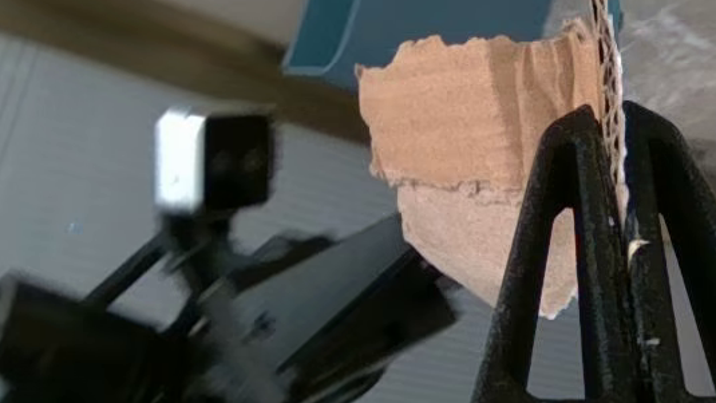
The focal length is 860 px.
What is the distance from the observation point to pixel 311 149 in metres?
0.925

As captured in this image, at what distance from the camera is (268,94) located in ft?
2.845

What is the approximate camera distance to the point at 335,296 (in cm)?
28.8

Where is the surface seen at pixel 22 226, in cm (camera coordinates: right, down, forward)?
(-28.7, 2.1, 83.1)

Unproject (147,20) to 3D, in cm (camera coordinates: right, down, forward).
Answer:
(-18.0, -15.9, 80.4)

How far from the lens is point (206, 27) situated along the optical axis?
0.817 m

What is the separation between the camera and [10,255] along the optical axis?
2.726ft

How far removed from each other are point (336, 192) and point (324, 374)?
65.6 cm

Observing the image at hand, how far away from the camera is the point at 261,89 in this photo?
2.845 ft

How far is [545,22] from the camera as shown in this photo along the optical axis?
733mm

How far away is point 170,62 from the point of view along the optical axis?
83.5 cm

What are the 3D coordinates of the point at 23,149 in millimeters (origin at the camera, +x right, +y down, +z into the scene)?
(-283, -47, 819)

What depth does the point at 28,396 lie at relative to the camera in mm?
344
